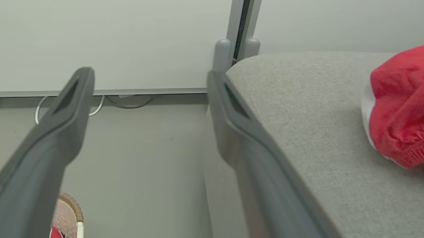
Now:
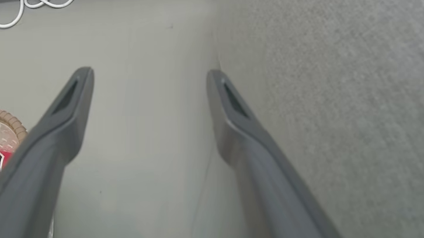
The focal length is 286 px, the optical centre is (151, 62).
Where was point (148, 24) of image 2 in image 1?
[153, 135]
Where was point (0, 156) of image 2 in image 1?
[49, 226]
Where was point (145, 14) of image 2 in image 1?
[152, 127]
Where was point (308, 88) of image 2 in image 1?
[235, 188]
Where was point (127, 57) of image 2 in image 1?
[136, 160]
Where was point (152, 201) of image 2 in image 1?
out of view
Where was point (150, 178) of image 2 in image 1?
out of view
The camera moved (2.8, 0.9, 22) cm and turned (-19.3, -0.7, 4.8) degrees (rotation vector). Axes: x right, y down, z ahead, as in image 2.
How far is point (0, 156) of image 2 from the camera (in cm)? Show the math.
Same point in image 1: (49, 226)
Lens distortion: small
Without the rotation = (49, 226) rotated by (19.3, 0.7, -4.8) degrees = (74, 121)
Disparity in x = 74 - 0 = 74 px
Pixels from centre = 74 - 151 = -77 px
Depth = (focal length * move right - pixels from centre * move ahead) / disparity = (286 * 2.8 - (-77) * 22) / 74 = (800.8 - (-1694)) / 74 = 2494.8 / 74 = 33.7 cm
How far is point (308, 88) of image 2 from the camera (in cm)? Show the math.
Same point in image 1: (235, 188)
Lens distortion: small
Without the rotation = (235, 188) rotated by (19.3, 0.7, -4.8) degrees = (238, 78)
Disparity in x = 238 - 308 = -70 px
Pixels from centre = 238 - 151 = 87 px
Depth = (focal length * move right - pixels from centre * move ahead) / disparity = (286 * 2.8 - 87 * 22) / (-70) = (800.8 - 1914) / (-70) = -1113.2 / (-70) = 15.9 cm
